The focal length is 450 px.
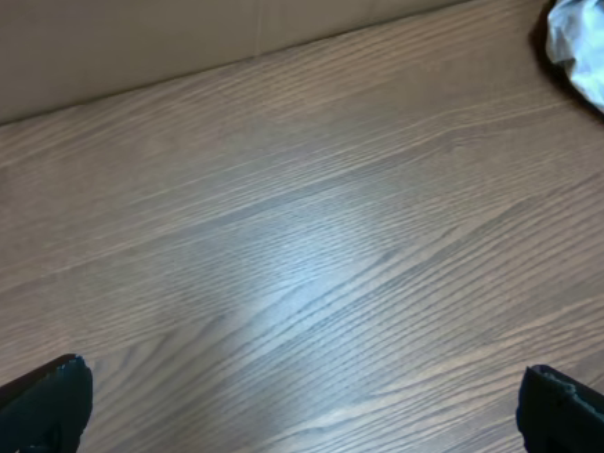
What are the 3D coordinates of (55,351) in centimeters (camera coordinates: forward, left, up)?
(41.2, 22.5, -11.4)

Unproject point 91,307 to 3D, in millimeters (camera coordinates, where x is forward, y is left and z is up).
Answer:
(425, 198, -76)

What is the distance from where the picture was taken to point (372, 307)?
44.8 cm

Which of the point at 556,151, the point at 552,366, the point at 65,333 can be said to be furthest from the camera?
the point at 556,151

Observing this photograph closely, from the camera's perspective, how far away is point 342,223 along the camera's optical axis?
468 mm

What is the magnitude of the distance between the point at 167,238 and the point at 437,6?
1.405 feet

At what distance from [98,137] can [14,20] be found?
14.5 cm

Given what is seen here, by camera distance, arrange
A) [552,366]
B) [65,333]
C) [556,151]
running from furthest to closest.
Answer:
[556,151] > [552,366] > [65,333]

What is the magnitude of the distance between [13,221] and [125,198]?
0.11 m

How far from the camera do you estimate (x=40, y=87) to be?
0.43 metres

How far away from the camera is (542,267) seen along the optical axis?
1.559ft

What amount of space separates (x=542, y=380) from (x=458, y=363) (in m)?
0.39

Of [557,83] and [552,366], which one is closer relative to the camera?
[552,366]

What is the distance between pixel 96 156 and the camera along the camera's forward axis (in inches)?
18.21

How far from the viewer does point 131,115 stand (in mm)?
478

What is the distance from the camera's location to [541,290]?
469 mm

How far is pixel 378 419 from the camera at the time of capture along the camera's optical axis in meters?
0.42

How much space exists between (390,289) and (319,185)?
0.13 metres

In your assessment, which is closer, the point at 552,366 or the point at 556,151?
the point at 552,366

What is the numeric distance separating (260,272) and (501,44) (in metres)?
0.41

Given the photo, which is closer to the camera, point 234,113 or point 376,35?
point 234,113

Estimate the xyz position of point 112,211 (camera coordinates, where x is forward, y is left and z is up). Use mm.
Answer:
(449, 189, 14)

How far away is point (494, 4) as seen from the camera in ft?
1.83
